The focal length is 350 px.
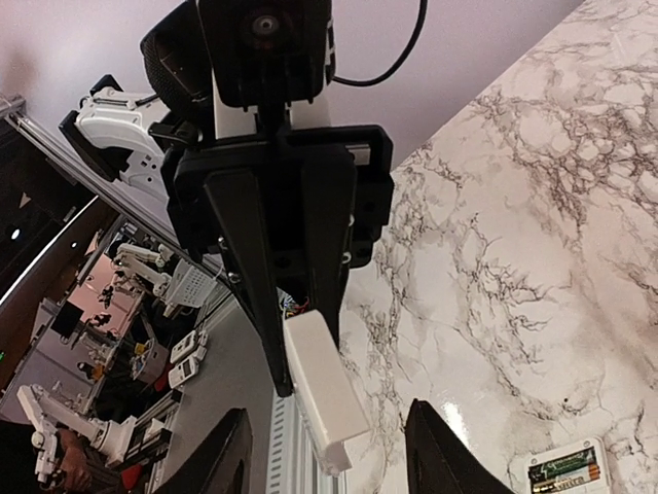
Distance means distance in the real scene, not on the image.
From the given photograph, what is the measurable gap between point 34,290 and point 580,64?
5.21 m

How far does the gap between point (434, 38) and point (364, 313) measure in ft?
1.58

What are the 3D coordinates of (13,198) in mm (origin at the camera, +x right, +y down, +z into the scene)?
(-3848, -583, 3252)

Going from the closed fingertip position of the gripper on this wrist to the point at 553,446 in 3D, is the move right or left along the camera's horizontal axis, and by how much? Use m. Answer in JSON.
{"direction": "right", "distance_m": 0.151}

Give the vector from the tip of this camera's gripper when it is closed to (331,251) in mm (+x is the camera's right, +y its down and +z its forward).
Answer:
(1, -49, 22)

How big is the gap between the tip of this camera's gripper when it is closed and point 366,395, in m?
0.27

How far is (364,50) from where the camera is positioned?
1.800 ft

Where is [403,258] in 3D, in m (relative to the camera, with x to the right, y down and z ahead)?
(0.103, 0.018, 0.436)

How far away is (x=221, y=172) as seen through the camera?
0.13 m

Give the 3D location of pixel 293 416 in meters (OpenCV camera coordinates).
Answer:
(-0.034, 0.212, 0.403)

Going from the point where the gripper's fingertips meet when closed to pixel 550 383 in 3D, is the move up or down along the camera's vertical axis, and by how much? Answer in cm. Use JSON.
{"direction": "down", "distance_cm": 4.7}

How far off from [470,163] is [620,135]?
21.0 cm

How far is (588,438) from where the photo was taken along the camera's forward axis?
14.8 cm

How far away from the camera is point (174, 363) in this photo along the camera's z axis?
0.84 meters

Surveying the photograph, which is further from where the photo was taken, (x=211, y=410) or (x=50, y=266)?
(x=50, y=266)

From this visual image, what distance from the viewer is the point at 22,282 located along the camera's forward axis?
3.43 meters

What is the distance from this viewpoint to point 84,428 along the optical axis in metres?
0.75

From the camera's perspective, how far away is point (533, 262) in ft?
0.91

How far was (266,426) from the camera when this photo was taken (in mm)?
430

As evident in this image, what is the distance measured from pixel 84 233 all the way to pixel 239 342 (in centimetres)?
473.5

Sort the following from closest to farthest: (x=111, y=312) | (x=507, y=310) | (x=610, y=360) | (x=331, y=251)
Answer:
(x=331, y=251)
(x=610, y=360)
(x=507, y=310)
(x=111, y=312)

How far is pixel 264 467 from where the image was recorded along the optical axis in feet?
1.24

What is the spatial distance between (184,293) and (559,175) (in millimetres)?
986

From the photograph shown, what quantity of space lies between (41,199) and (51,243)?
4294mm

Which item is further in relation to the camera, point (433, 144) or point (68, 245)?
point (68, 245)

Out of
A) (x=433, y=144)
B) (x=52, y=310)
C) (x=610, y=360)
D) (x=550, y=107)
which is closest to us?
(x=610, y=360)

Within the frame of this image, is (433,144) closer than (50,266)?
Yes
